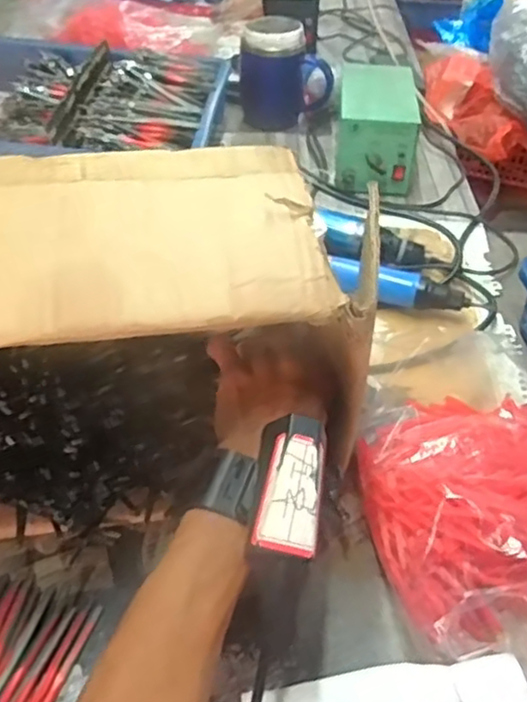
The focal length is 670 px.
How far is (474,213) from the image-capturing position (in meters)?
0.79

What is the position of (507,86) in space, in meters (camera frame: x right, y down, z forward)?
(0.336, -0.365, 0.884)

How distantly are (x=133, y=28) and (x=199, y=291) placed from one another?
0.79 m

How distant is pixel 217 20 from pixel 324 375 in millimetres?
970

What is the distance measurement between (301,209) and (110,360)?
188 mm

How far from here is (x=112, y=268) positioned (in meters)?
0.34

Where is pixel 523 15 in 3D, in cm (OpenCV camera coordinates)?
(35.6, -46.1, 87.6)

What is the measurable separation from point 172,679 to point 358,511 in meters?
0.24

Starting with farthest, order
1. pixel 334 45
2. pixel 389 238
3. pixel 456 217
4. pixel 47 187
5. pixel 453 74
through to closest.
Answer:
pixel 334 45
pixel 453 74
pixel 456 217
pixel 389 238
pixel 47 187

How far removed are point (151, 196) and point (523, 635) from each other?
0.36 m

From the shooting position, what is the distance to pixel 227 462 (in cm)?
36.1

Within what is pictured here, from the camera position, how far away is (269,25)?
2.748 ft

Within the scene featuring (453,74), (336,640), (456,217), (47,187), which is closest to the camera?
(47,187)

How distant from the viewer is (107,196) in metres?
0.37

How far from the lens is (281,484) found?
12.52 inches

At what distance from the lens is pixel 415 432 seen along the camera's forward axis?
510 mm

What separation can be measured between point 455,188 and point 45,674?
671mm

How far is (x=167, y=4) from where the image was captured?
1247 millimetres

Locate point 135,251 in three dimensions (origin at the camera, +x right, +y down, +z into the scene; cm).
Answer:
(-6.6, -5.2, 34.8)

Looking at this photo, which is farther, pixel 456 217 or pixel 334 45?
pixel 334 45

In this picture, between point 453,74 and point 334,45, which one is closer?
point 453,74

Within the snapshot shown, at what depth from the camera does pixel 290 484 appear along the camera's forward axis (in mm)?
319

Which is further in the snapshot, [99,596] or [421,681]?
[99,596]
